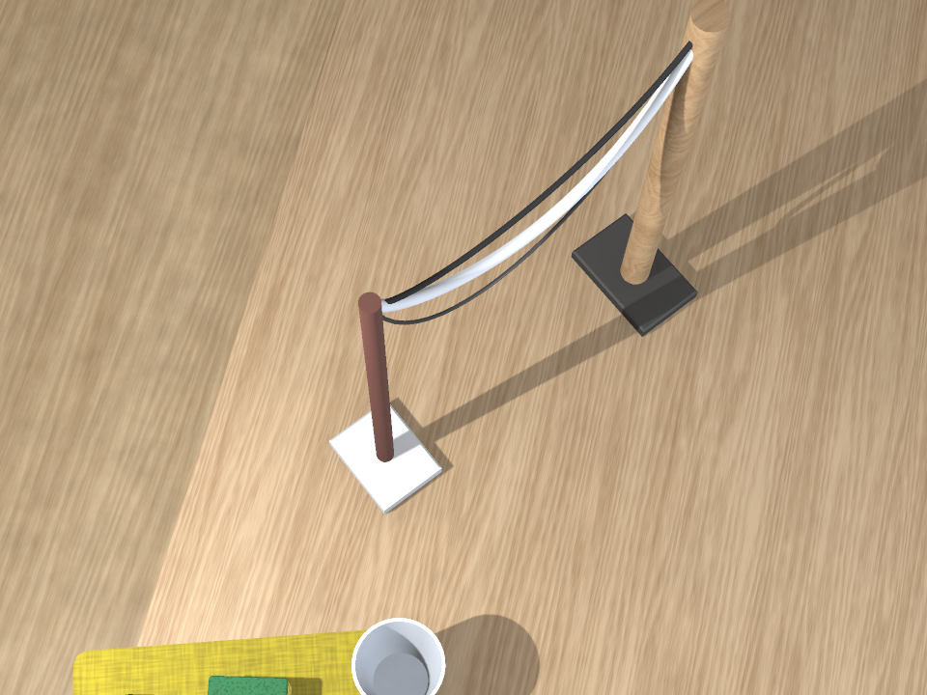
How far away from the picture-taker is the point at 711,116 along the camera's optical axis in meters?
1.503

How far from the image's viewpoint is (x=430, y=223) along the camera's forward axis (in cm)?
145.4

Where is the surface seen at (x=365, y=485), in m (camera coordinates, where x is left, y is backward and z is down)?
(0.087, -1.343, 0.122)

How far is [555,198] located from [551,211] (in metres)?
0.331

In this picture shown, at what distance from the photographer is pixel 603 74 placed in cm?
151.9

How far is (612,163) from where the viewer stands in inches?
44.30

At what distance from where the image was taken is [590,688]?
129.4cm

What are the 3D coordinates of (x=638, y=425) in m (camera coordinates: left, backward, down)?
(-0.160, -1.383, 0.071)

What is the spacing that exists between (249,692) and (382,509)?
197mm

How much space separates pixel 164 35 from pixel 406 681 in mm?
1477

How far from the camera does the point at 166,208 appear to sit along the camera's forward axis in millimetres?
2341

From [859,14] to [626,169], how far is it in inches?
12.06

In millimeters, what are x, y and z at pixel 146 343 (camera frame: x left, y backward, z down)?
(473, -2258, -6)

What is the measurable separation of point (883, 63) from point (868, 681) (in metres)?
0.623

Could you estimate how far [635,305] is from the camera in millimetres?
1410

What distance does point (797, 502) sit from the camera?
135.8 centimetres

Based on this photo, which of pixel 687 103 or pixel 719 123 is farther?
pixel 719 123

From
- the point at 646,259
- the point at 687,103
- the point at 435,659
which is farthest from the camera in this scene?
the point at 646,259

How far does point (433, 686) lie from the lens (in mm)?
1236

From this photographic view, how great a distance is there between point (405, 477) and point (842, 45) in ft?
2.089

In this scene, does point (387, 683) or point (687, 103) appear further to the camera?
point (387, 683)

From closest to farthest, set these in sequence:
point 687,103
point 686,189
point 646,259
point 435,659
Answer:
point 687,103 → point 435,659 → point 646,259 → point 686,189
